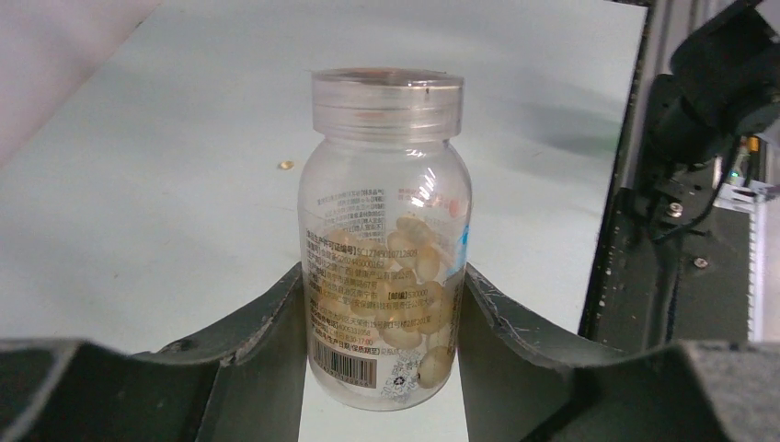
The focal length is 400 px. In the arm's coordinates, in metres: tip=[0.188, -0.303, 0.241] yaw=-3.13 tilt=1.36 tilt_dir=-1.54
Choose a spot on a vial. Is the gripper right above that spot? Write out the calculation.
Vial: pixel (385, 181)
Going straight down, the gripper lands at: (388, 272)
Gap right in the picture ≈ 0.006 m
Gap up in the picture ≈ 0.000 m
Picture right, in the arm's axes = (cos(yaw), sin(yaw)) = (cos(-3.13), sin(-3.13)) = (-1.000, -0.012)
Picture up, in the arm's axes = (-sin(yaw), cos(yaw)) = (0.012, -1.000)
Move = gap right × picture right + gap up × picture up = 0.006 × (-1.000, -0.012) + 0.000 × (0.012, -1.000) = (-0.006, 0.000) m
Target = tip + move = (0.188, -0.303) + (-0.006, 0.000) = (0.182, -0.303) m
Length of the move = √((-0.006)² + 0.000²) = 0.006 m
Lined up (within 0.02 m)? 0.006 < 0.02, so yes
